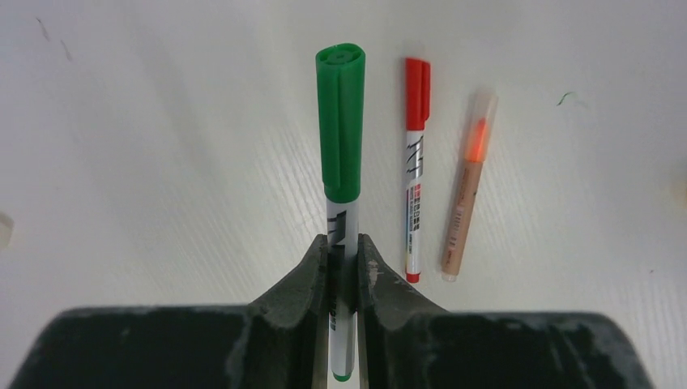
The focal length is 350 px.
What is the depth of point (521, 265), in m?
0.234
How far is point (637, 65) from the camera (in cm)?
19.9
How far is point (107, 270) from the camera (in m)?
0.242
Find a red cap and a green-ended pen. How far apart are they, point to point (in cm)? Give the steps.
Red cap: pixel (416, 65), depth ≈ 19.5 cm
Green-ended pen: pixel (339, 60), depth ≈ 8.2 cm
Offset in the image plane ≈ 5.7 cm
Depth offset = 19.5 − 8.2 = 11.3 cm
Total distance = √(offset in the image plane² + depth offset²) = √(5.7² + 11.3²) = 12.7 cm
